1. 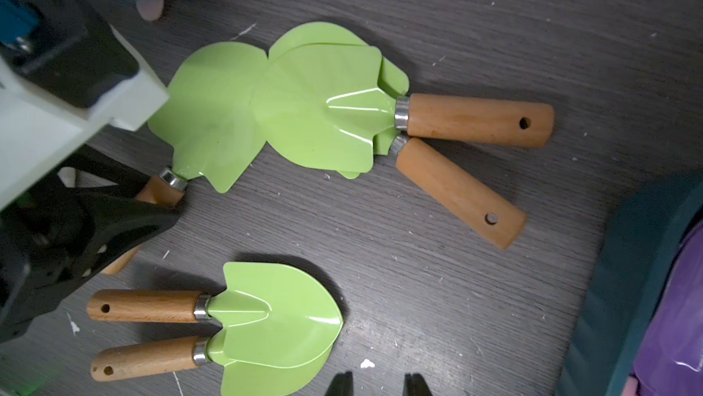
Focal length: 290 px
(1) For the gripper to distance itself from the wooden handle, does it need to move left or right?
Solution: left
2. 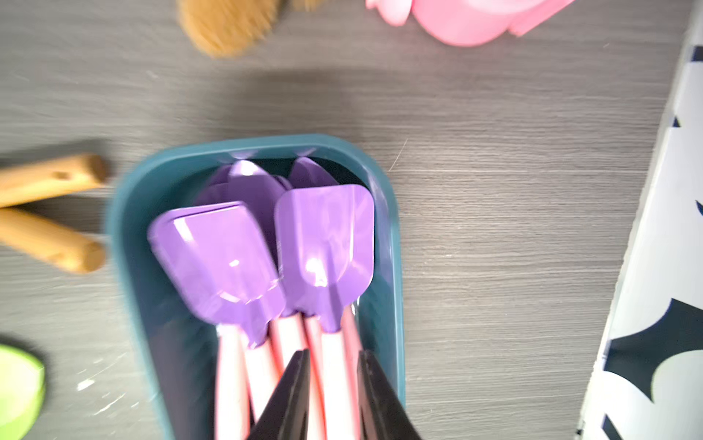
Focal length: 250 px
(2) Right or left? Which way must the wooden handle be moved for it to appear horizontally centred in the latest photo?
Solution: right
